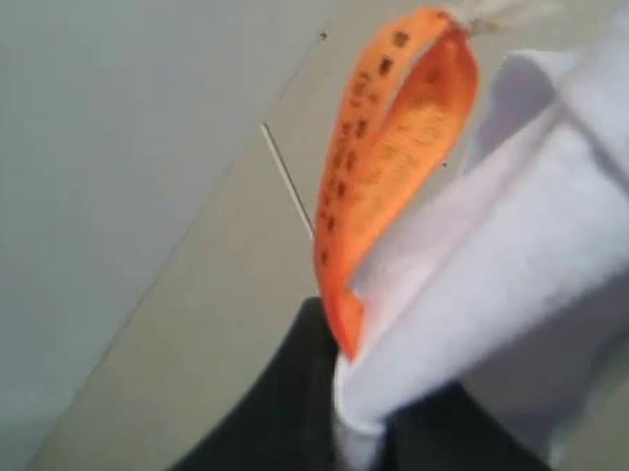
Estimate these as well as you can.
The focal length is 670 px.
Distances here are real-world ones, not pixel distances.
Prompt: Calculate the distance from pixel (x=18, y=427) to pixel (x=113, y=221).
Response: About 19.3 inches.

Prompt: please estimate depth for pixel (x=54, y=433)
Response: About 44.5 inches.

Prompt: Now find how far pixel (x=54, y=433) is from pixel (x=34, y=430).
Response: About 1.7 inches.

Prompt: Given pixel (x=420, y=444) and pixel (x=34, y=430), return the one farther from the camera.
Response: Pixel (x=34, y=430).

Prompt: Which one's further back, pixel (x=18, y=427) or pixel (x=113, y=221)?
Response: Pixel (x=18, y=427).

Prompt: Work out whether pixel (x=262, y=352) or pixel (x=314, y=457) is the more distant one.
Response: Pixel (x=262, y=352).

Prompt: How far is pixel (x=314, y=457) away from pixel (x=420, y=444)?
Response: About 0.5 inches.

